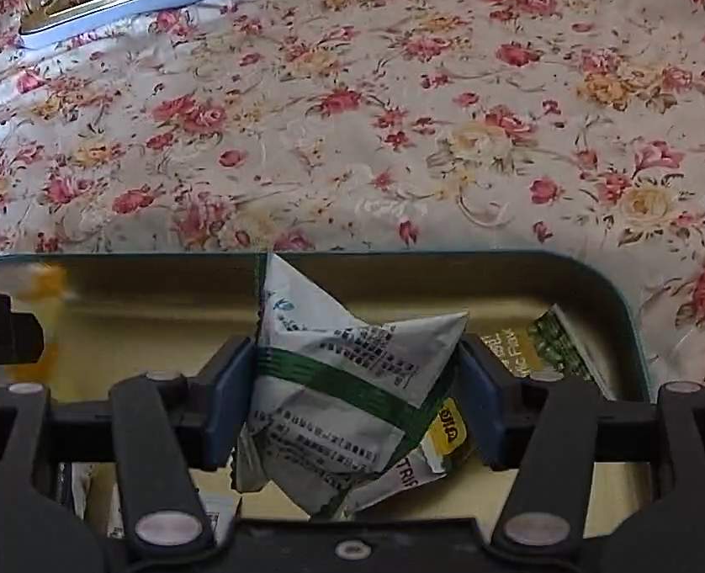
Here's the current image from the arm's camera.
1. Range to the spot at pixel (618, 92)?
About 30.4 cm.
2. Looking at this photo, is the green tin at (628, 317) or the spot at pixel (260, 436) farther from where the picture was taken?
The green tin at (628, 317).
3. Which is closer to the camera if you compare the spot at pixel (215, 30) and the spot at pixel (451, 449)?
The spot at pixel (451, 449).
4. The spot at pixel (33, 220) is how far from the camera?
About 32.2 cm.
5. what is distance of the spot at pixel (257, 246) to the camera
About 28.3 cm.
